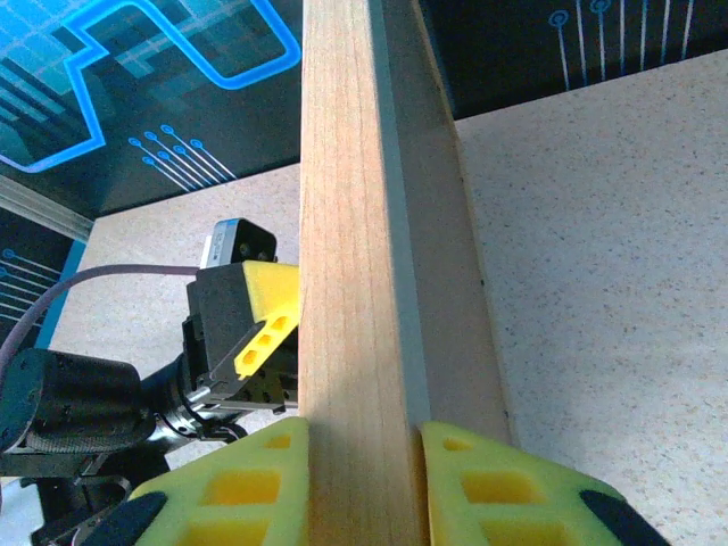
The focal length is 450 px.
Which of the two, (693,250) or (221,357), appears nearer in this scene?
(221,357)

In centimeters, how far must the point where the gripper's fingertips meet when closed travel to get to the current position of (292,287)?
13.3

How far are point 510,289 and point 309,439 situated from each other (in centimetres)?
39.3

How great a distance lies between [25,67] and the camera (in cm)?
56.3

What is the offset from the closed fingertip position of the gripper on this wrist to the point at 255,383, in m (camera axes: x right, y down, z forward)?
(-0.066, 0.028, 0.169)

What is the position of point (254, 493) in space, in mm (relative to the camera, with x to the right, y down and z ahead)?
(-18, 35, 72)

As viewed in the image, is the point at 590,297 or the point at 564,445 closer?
the point at 564,445

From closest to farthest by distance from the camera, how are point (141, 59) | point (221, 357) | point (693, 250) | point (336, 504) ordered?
point (336, 504) → point (221, 357) → point (693, 250) → point (141, 59)

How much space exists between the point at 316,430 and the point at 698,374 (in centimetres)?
37.5

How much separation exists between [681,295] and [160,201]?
791 millimetres

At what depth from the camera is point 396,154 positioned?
120 mm

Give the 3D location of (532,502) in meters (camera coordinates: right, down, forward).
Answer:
(0.025, 0.034, 0.066)

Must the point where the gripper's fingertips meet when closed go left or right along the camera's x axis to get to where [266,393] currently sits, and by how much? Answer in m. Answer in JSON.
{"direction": "left", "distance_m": 0.061}

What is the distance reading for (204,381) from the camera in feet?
0.73

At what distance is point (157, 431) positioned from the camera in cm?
29.4

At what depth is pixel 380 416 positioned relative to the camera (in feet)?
0.28

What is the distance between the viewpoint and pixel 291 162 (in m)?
0.68

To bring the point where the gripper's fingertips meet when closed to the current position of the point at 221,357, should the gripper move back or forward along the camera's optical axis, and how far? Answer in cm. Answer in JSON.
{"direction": "forward", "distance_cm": 12.0}

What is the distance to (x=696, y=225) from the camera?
0.39 m

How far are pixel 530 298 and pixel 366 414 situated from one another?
378mm

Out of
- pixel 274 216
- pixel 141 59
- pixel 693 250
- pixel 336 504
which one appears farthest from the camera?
pixel 274 216

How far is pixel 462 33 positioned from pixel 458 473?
0.49m

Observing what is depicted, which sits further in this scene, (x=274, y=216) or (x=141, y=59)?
(x=274, y=216)

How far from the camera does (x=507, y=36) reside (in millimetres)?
459

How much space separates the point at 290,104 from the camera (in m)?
0.57

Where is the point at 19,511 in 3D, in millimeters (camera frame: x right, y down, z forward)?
(-223, 151, 285)

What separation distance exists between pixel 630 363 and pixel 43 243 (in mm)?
1006
